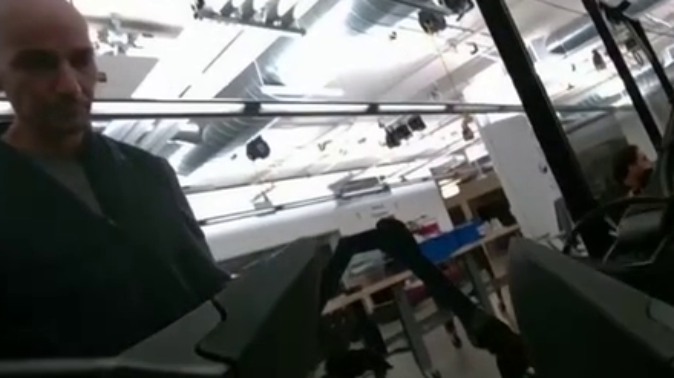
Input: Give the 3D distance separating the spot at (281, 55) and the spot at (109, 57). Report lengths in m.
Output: 1.06 m.
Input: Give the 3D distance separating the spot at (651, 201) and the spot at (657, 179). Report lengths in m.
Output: 0.03 m.
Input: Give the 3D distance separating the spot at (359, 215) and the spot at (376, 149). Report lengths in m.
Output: 0.76 m.
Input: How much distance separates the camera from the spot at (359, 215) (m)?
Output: 5.60 m.
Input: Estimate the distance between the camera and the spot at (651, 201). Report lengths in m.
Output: 0.46 m.
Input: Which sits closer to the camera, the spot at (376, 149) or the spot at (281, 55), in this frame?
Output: The spot at (281, 55).
